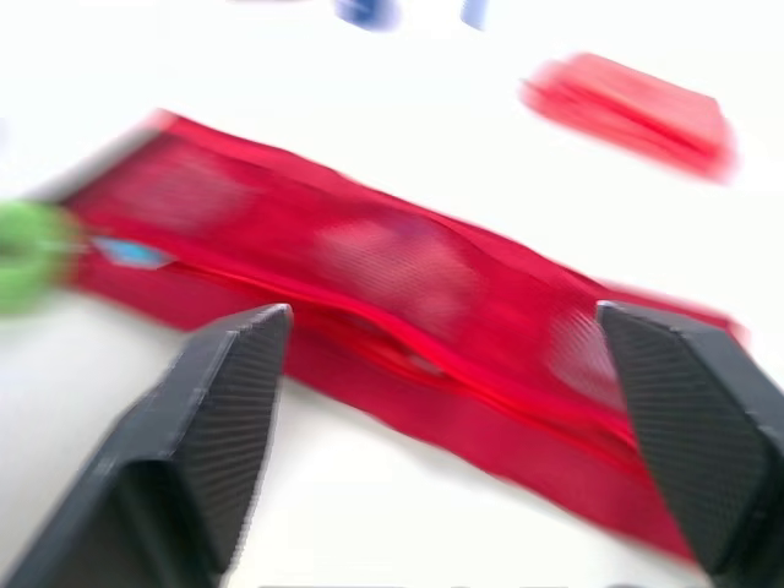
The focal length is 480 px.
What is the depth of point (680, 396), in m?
0.072
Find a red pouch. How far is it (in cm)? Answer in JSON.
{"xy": [670, 123], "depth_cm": 48.7}
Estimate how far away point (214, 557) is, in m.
0.065
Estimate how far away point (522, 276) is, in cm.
32.8
